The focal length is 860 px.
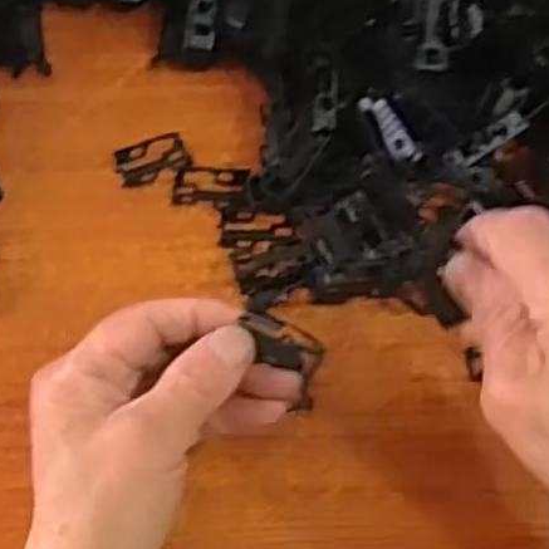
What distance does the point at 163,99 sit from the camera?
49.2 cm

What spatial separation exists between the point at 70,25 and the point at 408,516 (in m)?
0.338

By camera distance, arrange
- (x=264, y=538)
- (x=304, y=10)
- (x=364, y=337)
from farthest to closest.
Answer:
(x=304, y=10) → (x=364, y=337) → (x=264, y=538)

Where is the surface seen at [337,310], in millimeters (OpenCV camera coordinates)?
(30, 18, 426)

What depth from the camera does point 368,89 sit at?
0.459m

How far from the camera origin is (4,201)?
44.2 centimetres

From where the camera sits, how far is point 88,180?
45.8 centimetres

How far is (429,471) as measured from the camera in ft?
1.273

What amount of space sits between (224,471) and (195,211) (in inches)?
5.64

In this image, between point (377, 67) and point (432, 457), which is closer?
point (432, 457)

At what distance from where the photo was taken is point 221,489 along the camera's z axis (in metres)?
0.368

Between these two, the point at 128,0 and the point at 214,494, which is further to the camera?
the point at 128,0

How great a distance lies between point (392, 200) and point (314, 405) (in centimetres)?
11.4

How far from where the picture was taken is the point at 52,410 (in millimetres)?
312

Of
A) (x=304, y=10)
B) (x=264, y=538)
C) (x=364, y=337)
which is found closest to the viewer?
(x=264, y=538)

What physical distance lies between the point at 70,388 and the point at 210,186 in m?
0.173

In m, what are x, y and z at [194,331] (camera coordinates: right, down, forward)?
(-0.032, 0.023, 0.341)

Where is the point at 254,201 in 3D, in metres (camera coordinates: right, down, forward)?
(-0.011, -0.036, 0.442)

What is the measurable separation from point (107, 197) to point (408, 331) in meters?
0.169

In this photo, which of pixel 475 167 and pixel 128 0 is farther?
pixel 128 0

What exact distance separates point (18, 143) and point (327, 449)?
0.775ft

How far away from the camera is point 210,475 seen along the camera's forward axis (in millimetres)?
371

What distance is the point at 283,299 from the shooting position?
0.424 m
